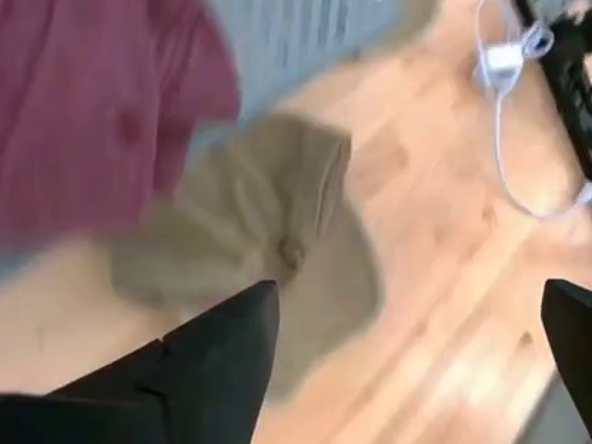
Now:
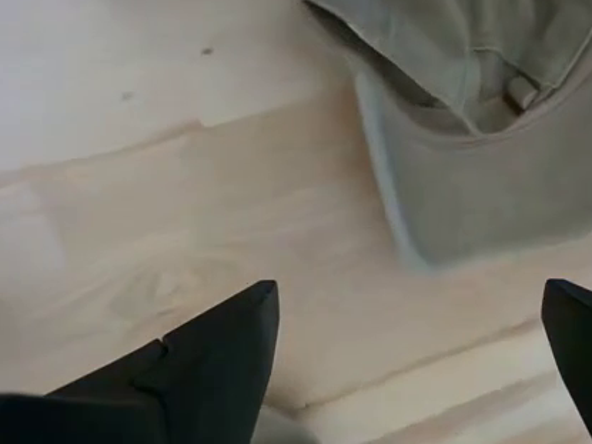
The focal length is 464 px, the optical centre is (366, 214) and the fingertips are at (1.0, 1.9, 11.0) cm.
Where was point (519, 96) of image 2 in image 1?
[291, 256]
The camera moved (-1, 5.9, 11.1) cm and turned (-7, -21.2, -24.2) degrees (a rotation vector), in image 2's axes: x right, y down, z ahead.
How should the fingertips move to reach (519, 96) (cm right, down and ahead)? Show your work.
In image 1: (291, 256)
Lens distortion: small
Corrected for the turn = (291, 256) rotated by (7, 21.2, 24.2) degrees = (461, 202)
Parallax in y = 202 − 96 = 106 px
Pixels from centre = 202 − 214 = -12 px
Depth = (focal length × move down − pixels from centre × move ahead) / parallax = (464 × 5.9 − (-12) × 11.1) / 106 = (2737.6 − (-133.2)) / 106 = 2870.8 / 106 = 27.1 cm
Right of the camera = (x − centre x) × depth / focal length = (519 − 366) × 27.1 / 464 = 8.9 cm
Down from the camera = (y − centre y) × depth / focal length = (96 − 214) × 27.1 / 464 = -6.9 cm
Offset = (right, down, depth) − fingertips = (8.9, -6.9, 27.1) − (1.0, 1.9, 11.0) = (7.9, -8.8, 16.1) cm
If I closed now, would that point be between the fingertips? no
